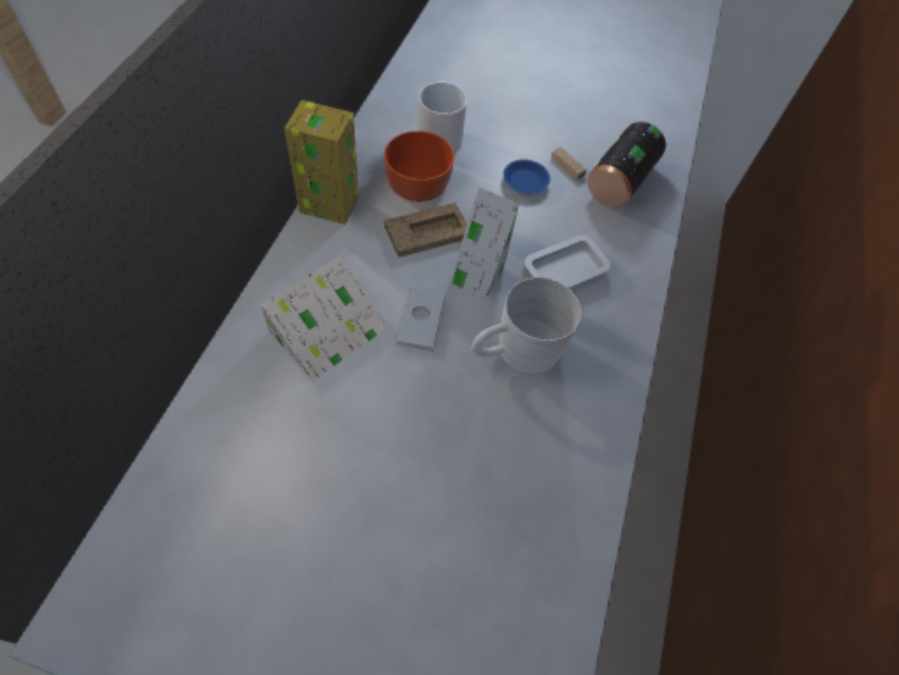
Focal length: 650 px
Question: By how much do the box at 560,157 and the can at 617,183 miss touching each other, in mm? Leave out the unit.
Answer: 17

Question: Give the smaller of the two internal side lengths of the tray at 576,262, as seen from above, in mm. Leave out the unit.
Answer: 48

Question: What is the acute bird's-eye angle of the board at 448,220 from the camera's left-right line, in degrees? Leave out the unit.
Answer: 22

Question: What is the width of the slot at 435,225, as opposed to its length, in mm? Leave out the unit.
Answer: 27

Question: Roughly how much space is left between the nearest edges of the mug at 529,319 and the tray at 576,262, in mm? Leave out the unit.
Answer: 37

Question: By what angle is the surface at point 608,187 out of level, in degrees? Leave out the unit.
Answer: 90

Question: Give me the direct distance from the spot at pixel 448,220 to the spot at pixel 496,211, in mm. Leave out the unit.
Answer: 133

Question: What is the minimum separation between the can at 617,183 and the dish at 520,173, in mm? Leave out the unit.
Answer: 51

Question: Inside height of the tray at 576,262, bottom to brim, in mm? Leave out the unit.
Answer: 8

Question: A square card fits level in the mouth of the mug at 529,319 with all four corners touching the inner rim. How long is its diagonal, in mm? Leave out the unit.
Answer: 82

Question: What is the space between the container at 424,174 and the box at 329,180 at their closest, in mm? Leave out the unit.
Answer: 42

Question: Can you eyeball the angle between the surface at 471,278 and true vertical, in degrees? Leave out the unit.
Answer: 25

